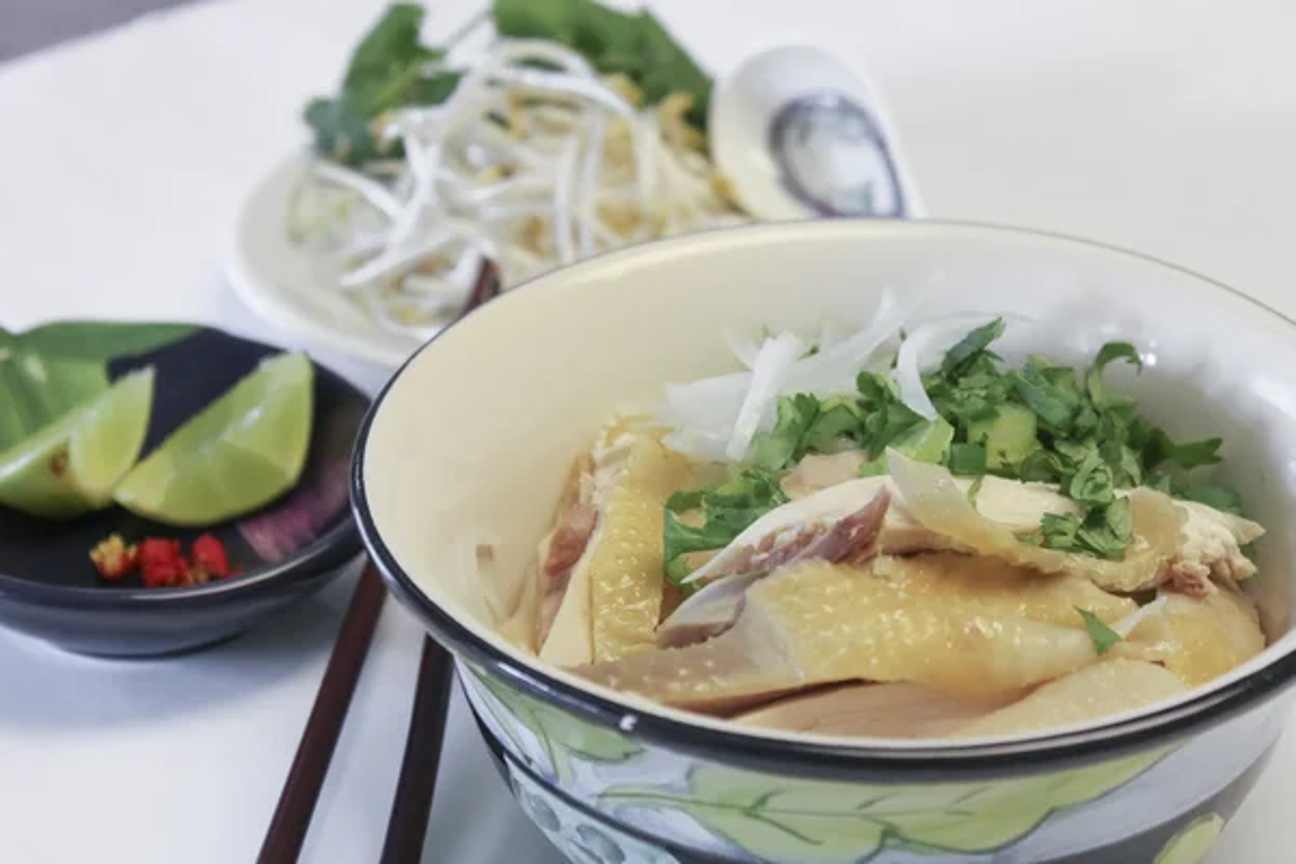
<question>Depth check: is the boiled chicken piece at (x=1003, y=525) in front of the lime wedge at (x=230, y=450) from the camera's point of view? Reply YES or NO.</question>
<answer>YES</answer>
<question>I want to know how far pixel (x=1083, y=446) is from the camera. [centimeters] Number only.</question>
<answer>35.9</answer>
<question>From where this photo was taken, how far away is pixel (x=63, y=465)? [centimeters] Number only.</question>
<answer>42.9</answer>
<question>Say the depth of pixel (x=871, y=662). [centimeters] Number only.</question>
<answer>30.4</answer>
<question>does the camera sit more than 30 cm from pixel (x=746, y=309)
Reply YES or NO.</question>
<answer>YES</answer>
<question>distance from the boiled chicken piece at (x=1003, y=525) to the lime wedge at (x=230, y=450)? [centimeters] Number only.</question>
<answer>19.1</answer>
